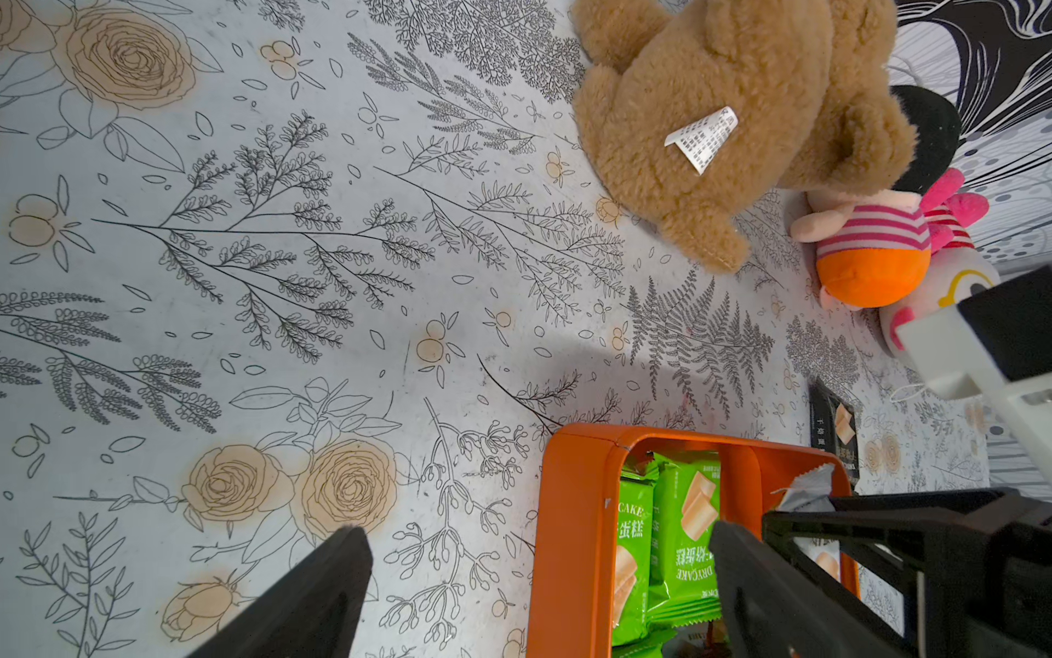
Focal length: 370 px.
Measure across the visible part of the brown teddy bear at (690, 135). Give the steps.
Real size ≈ 12.2 cm
Opposite edges: (580, 135), (807, 135)
Size in pixels = 807 − 580 = 227 px
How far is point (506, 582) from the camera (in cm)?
18.3
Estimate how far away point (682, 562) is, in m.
0.190
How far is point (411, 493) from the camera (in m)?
0.169
